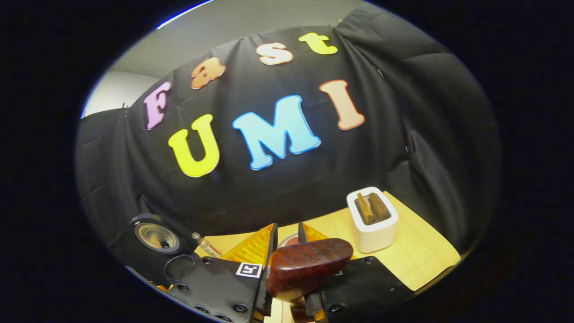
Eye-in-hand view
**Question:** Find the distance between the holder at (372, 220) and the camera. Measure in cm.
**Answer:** 31.0 cm

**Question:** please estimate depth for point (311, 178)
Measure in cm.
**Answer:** 71.7 cm

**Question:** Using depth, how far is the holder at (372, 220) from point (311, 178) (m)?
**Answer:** 0.429 m

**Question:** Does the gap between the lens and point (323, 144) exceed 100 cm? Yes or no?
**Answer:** no

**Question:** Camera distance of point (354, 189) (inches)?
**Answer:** 29.4 in

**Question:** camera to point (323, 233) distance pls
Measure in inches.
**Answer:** 20.9 in

